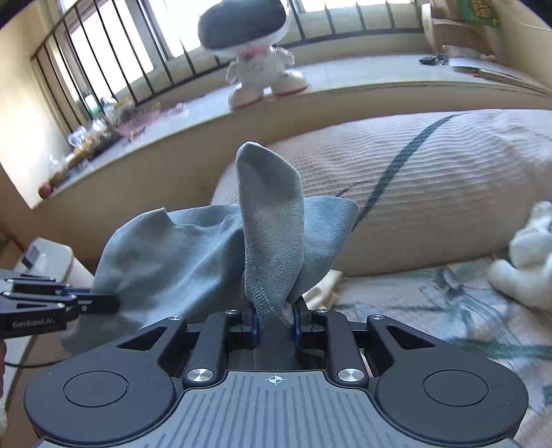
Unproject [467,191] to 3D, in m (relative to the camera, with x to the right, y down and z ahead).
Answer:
(0.233, -0.050, 0.248)

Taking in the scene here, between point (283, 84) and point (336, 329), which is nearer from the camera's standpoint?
point (336, 329)

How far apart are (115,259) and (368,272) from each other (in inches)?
10.50

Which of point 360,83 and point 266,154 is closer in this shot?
point 266,154

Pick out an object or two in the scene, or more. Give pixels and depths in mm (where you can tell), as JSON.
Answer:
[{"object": "white plush toy", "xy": [524, 262]}, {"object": "quilted bolster", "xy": [431, 192], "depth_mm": 266}, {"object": "white robot toy", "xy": [255, 61], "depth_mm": 478}, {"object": "blue garment", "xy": [193, 252]}, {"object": "window ledge", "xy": [345, 79]}]

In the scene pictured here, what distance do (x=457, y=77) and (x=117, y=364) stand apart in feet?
2.355

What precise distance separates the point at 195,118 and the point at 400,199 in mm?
567

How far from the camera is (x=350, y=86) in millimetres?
462

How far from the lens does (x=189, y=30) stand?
0.803m

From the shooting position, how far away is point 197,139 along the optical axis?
59.8 centimetres

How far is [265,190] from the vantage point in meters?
0.114

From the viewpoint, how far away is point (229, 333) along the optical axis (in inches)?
3.30

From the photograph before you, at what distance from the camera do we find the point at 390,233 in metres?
0.276

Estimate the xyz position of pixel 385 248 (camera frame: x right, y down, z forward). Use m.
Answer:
(0.125, 0.019, 0.276)

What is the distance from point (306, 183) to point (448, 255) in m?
0.206

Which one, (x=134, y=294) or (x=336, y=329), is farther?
(x=134, y=294)

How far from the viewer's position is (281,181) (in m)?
0.116

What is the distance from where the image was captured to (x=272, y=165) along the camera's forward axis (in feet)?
0.376
